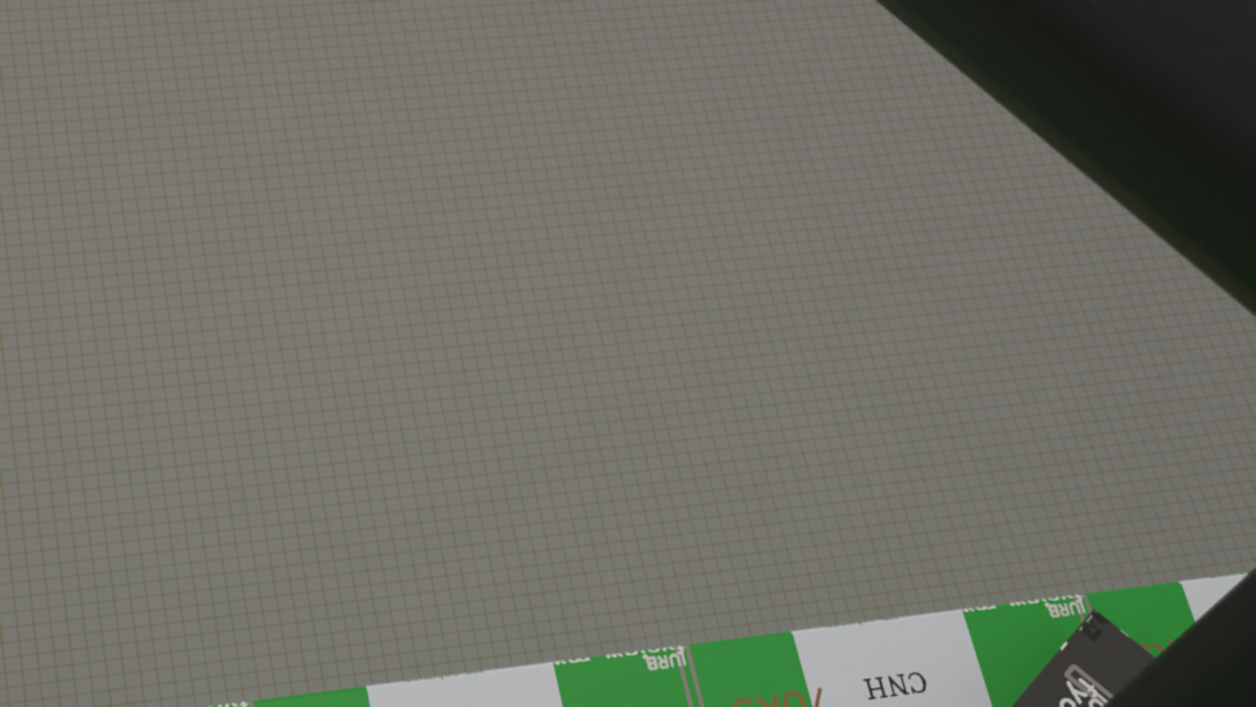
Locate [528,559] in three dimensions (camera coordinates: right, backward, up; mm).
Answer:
(-75, -1919, -156)

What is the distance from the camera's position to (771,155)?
7.101ft

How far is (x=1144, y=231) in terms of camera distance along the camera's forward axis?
2196mm

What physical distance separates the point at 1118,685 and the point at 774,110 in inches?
53.16

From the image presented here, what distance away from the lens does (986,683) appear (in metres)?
0.900

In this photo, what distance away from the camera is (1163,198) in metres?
0.251

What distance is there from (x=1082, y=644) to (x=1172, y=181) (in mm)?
659

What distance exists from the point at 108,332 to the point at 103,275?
5.2 cm

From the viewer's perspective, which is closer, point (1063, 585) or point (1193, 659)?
point (1193, 659)

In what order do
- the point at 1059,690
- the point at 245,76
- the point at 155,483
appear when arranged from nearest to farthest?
the point at 1059,690 < the point at 155,483 < the point at 245,76

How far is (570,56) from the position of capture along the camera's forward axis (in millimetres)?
2180

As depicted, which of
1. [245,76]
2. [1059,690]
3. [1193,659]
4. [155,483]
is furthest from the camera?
[245,76]

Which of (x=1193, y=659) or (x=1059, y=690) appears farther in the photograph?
(x=1059, y=690)

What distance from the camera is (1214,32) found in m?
0.239

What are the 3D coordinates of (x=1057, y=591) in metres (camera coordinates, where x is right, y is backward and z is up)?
(0.337, -1.990, -0.187)

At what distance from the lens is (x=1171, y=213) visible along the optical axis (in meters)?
0.250

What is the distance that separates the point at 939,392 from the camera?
6.786 feet

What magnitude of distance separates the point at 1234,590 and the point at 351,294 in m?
1.775

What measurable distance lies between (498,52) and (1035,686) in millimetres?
1369

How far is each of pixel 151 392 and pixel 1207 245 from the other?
1.741 metres

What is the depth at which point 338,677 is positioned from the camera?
184.0cm

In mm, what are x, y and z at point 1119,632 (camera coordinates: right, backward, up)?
(173, -892, -98)
